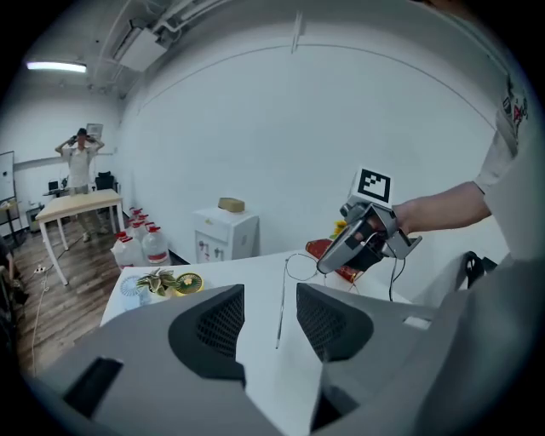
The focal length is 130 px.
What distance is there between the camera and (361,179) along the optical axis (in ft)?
0.574

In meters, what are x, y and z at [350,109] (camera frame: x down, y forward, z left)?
(-0.649, 0.548, -0.458)

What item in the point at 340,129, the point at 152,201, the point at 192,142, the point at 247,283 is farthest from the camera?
the point at 152,201

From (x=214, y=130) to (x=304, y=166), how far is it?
2.541 ft

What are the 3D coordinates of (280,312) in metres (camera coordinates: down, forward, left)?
(0.243, 0.299, -0.023)

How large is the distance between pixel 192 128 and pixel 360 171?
137.2cm

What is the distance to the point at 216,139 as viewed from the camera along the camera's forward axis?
2.841 feet

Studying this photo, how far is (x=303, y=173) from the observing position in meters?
0.726

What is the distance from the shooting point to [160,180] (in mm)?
1216

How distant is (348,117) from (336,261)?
83.6 cm

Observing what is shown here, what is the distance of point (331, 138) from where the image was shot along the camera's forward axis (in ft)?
2.063

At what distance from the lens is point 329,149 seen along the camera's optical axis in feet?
2.127

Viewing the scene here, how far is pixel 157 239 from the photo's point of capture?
42.11 inches

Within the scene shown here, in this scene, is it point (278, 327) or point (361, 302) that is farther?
point (278, 327)

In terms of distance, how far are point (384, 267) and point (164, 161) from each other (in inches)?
84.02

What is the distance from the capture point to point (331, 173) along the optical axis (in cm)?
67.3

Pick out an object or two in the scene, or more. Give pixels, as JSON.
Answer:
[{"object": "thin wire-framed glasses", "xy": [280, 323]}]

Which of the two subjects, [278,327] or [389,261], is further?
[389,261]
